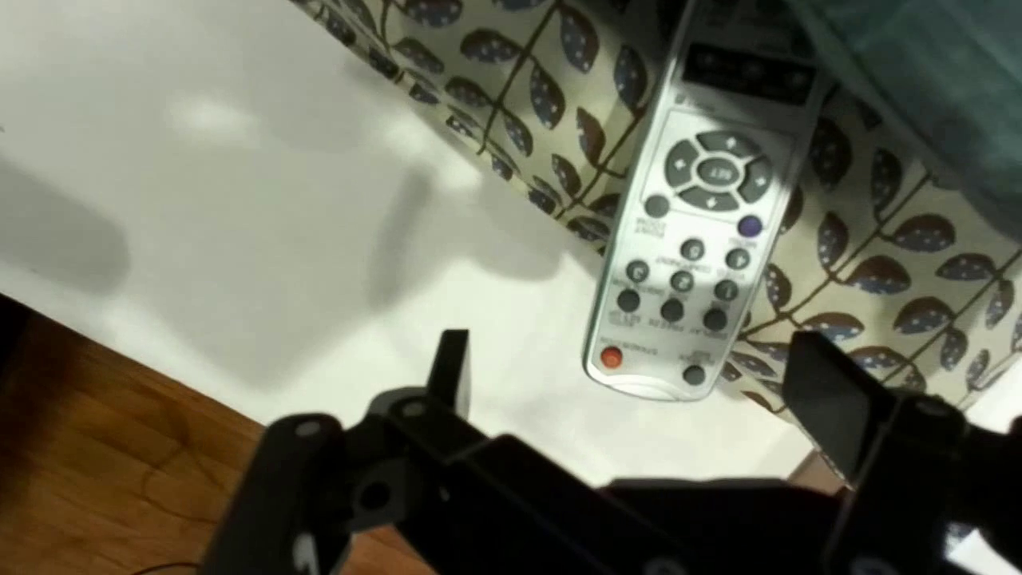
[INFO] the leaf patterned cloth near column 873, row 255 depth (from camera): 0.189 m
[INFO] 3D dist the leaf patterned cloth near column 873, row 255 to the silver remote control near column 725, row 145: 0.067 m
